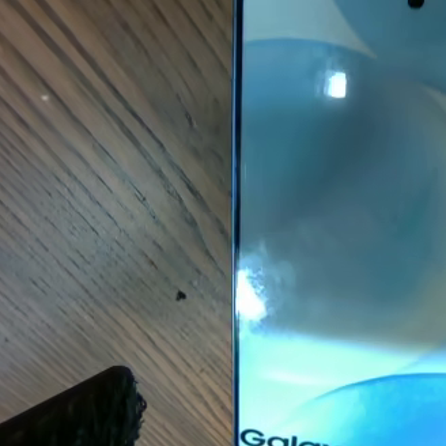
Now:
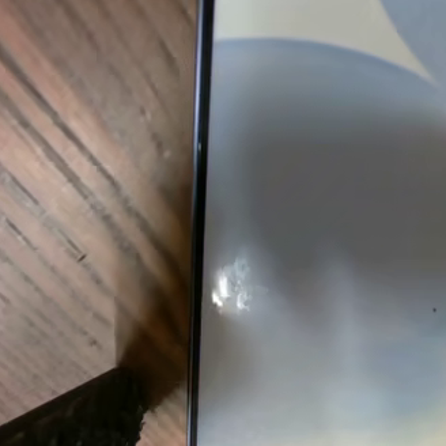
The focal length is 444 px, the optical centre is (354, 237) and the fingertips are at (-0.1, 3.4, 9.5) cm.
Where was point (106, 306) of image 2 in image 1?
[159, 234]
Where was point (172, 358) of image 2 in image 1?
[204, 272]
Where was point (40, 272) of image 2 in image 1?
[117, 211]
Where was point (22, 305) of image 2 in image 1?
[106, 236]
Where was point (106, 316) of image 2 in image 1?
[159, 242]
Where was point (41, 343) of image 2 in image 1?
[118, 264]
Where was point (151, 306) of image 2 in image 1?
[188, 234]
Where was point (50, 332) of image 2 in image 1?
[123, 255]
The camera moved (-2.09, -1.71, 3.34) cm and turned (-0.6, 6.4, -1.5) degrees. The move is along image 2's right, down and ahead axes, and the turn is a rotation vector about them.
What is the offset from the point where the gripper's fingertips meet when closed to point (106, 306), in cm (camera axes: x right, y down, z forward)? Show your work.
Same point in image 1: (159, 234)
Lens distortion: small
Without the rotation = (159, 234) rotated by (0.6, -6.4, 1.5) degrees = (97, 223)
Shift in y = 223 - 306 = -83 px
Pixels from centre = 223 - 237 = -14 px
Depth = (focal length * move down - pixels from centre * move ahead) / shift = (444 * (-1.71) - (-14) * 3.34) / (-83) = (-759.24 - (-46.76)) / (-83) = -712.48 / (-83) = 8.6 cm
Right of the camera = (x - centre x) * depth / focal length = (106 - 354) * 8.6 / 444 = -4.8 cm
Down from the camera = (y - centre y) * depth / focal length = (306 - 237) * 8.6 / 444 = 1.3 cm
From the fingertips = (right, down, depth) - fingertips = (-4.8, 1.3, 8.6) - (-0.1, 3.4, 9.5) = (-4.7, -2.1, -0.9) cm
Would closing now pinch that exact spot? no
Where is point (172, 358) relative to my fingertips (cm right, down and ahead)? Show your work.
Same point in image 1: (204, 272)
Lens distortion: small
Without the rotation = (204, 272) rotated by (0.6, -6.4, 1.5) degrees = (146, 264)
Shift in y = 264 - 358 = -94 px
Pixels from centre = 264 - 237 = 27 px
Depth = (focal length * move down - pixels from centre * move ahead) / shift = (444 * (-1.71) - 27 * 3.34) / (-94) = (-759.24 - 90.18) / (-94) = -849.42 / (-94) = 9.0 cm
Right of the camera = (x - centre x) * depth / focal length = (172 - 354) * 9.0 / 444 = -3.7 cm
Down from the camera = (y - centre y) * depth / focal length = (358 - 237) * 9.0 / 444 = 2.5 cm
From the fingertips = (right, down, depth) - fingertips = (-3.7, 2.5, 9.0) - (-0.1, 3.4, 9.5) = (-3.6, -0.9, -0.5) cm
Would closing now pinch that exact spot? maybe
